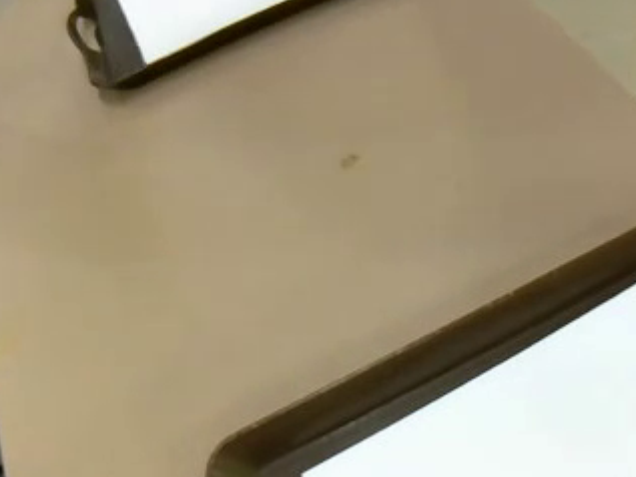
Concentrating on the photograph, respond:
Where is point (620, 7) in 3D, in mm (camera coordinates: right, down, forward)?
(830, -666, 1839)

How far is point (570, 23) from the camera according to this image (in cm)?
184.6

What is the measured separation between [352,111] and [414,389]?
27.9 centimetres

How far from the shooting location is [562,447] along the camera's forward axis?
16.34 inches

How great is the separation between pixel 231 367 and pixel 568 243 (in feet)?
0.86

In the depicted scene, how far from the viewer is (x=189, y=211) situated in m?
0.62

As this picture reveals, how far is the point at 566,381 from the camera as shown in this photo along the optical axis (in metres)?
0.44

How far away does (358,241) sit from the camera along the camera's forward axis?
21.93 inches

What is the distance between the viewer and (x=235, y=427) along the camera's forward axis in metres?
0.49

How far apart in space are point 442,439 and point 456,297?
0.361 ft

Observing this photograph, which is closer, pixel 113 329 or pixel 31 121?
pixel 113 329

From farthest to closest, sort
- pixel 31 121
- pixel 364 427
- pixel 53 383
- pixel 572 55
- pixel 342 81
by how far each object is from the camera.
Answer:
pixel 31 121 > pixel 342 81 > pixel 572 55 > pixel 53 383 > pixel 364 427

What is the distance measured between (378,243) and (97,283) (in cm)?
24.4

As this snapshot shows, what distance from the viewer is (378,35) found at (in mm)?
696

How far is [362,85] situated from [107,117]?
27.2 centimetres

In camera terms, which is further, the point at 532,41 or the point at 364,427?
the point at 532,41

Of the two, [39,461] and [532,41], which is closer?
[39,461]

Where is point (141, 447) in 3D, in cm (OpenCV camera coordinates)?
(-13.1, 15.0, 50.2)

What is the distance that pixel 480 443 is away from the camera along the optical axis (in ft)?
1.42

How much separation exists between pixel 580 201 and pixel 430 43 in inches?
9.24

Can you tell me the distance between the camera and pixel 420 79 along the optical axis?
2.112 ft

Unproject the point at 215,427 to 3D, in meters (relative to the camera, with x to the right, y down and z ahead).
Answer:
(-0.074, 0.132, 0.496)

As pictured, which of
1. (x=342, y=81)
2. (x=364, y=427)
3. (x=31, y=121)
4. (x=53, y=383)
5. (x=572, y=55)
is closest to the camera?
(x=364, y=427)
